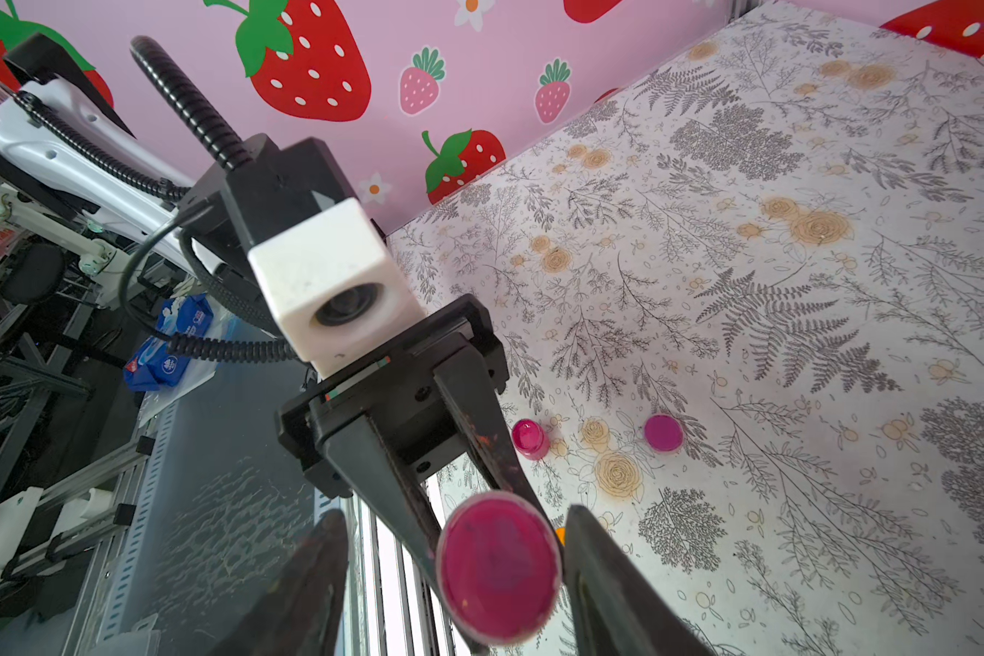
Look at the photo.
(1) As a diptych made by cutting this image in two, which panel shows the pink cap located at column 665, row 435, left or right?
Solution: right
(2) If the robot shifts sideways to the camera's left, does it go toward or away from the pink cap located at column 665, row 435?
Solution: away from
